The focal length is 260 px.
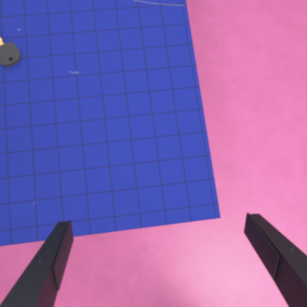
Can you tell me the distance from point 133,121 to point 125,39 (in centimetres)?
8.8

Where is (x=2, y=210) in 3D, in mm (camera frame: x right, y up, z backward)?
(-138, -53, -235)

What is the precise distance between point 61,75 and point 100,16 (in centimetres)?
7.6

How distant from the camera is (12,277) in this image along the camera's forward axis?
846 millimetres

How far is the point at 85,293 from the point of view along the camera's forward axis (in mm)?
862

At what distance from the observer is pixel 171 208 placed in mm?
251

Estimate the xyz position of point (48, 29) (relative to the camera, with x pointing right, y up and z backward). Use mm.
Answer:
(-109, 128, -266)

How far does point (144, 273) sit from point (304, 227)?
59.1 centimetres

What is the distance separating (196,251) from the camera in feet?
3.014

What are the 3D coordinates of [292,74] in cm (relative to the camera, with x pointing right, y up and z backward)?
(54.2, 31.1, -106.0)

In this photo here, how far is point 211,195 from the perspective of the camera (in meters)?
0.256

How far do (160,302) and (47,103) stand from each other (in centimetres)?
84.1

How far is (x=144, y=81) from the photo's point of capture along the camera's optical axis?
26.8 cm

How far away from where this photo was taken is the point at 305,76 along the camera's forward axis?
106.3 centimetres

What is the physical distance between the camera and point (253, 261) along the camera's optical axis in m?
0.933

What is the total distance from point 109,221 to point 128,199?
1.07 inches

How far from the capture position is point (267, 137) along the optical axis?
1.008 meters
